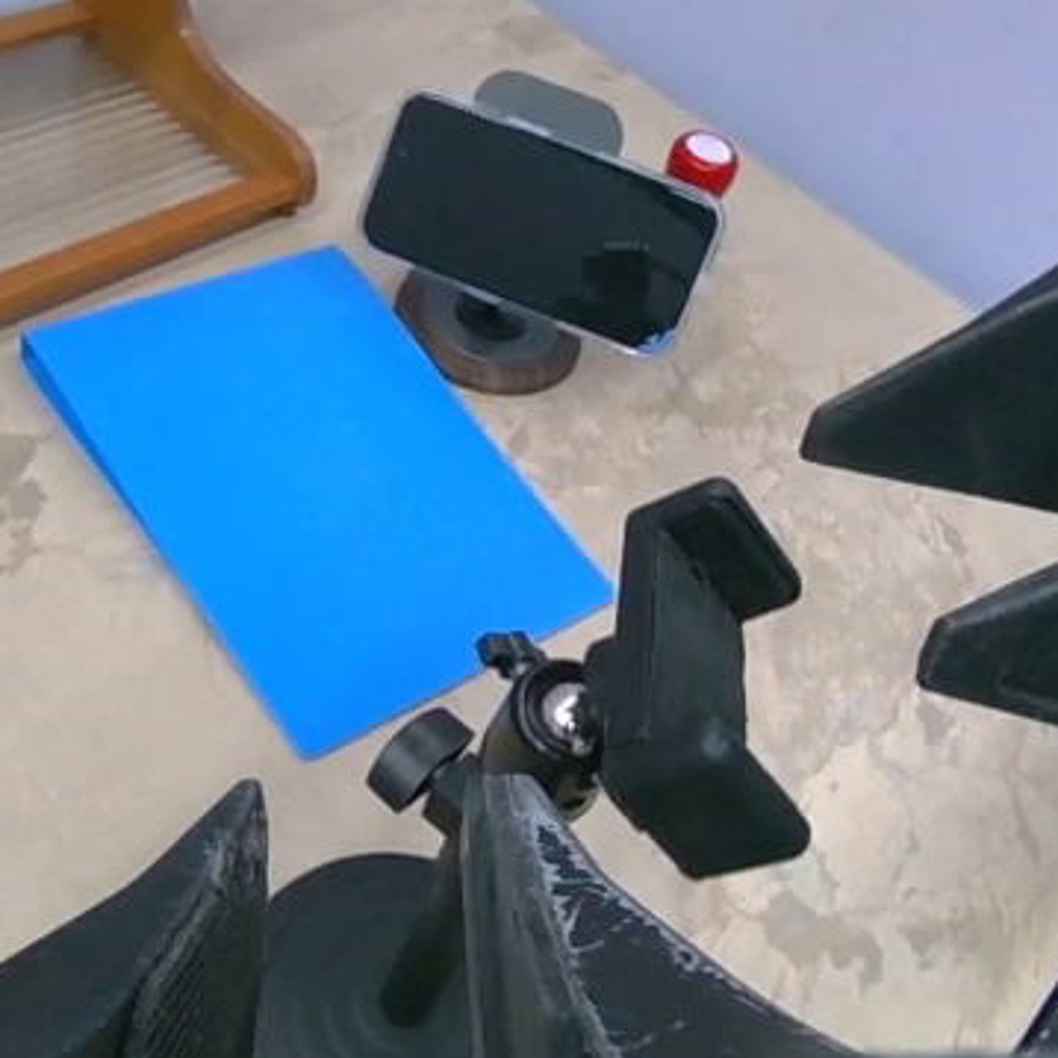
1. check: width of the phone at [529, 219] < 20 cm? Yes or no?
yes
